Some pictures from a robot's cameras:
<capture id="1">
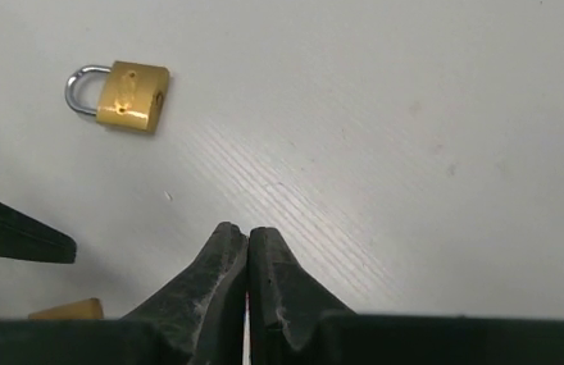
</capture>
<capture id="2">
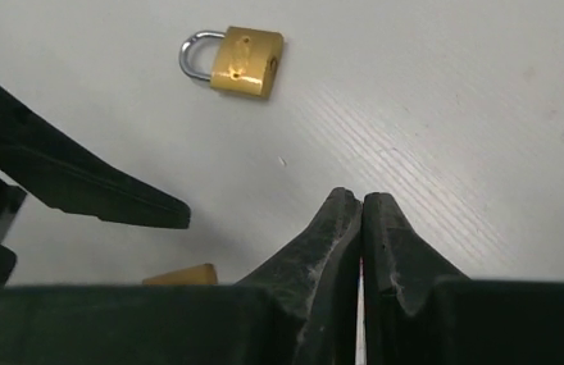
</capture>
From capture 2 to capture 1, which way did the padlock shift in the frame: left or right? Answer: left
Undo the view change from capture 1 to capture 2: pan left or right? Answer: right
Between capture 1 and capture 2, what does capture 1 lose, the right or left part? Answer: left
